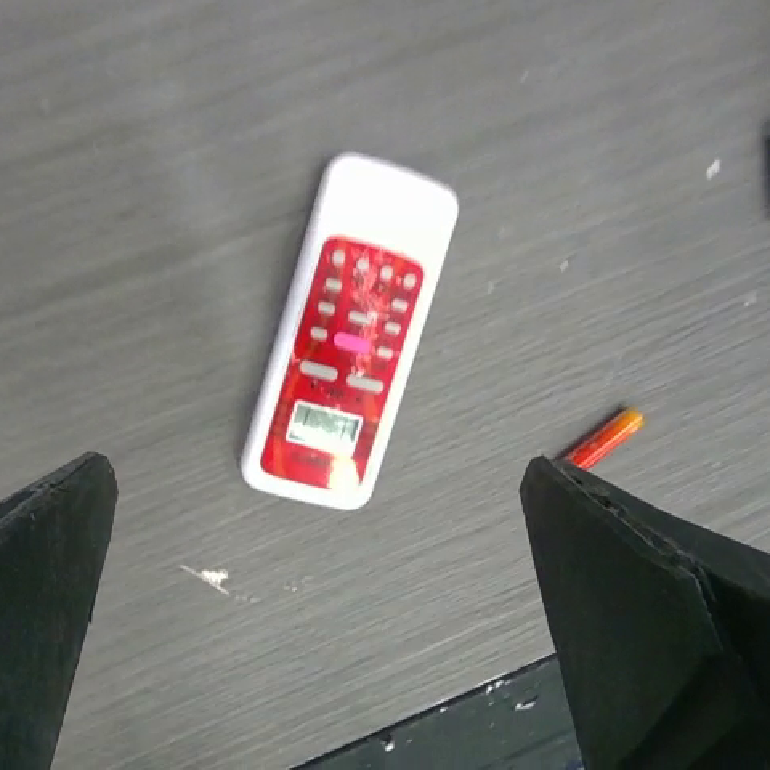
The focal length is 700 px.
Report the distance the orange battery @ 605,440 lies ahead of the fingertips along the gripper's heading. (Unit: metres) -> 0.09 metres or so.
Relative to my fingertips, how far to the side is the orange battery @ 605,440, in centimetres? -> Around 12 centimetres right.
